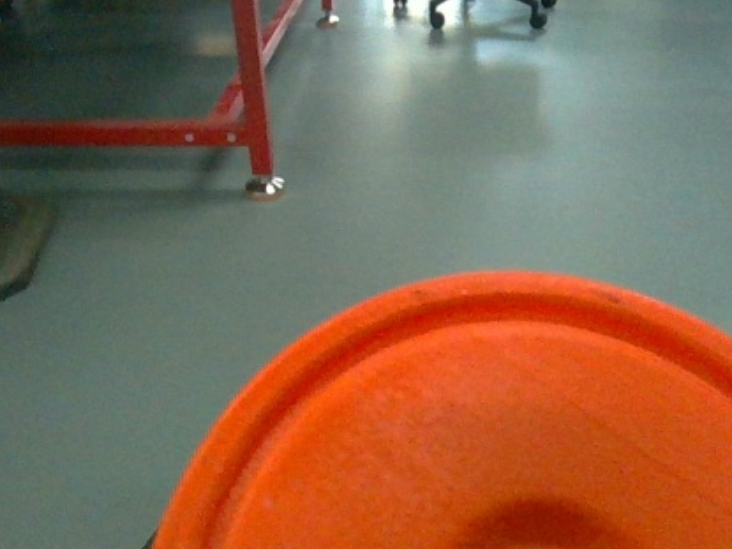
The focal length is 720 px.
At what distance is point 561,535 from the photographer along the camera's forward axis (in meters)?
0.089

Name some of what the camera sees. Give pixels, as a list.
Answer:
- orange round plastic lid (542, 481)

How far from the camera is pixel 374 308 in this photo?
0.089 m

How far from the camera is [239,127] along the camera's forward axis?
4.527 ft

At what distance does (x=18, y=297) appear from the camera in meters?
1.161

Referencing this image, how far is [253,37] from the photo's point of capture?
127.1cm
